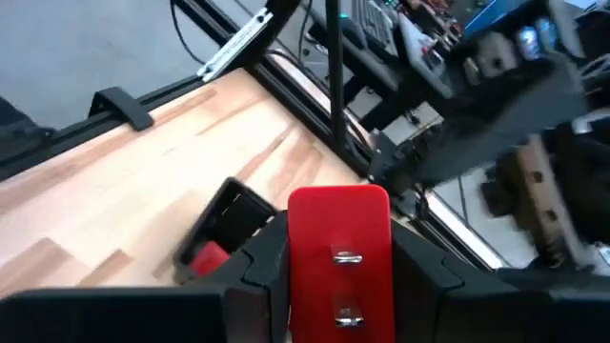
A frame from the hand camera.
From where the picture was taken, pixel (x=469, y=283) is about 60 mm away.
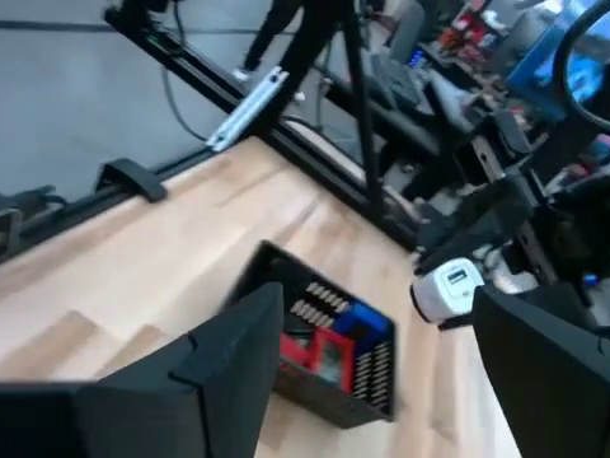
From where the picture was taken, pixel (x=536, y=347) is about 73 mm away.
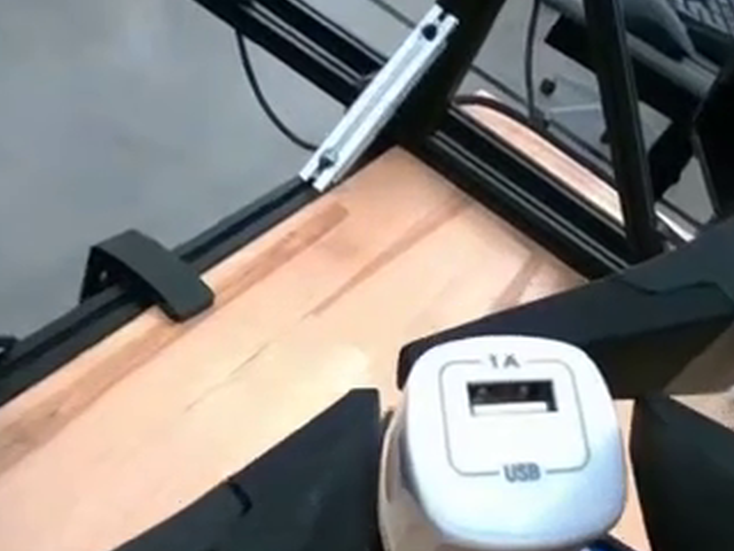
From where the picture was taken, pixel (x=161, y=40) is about 2223 mm away.
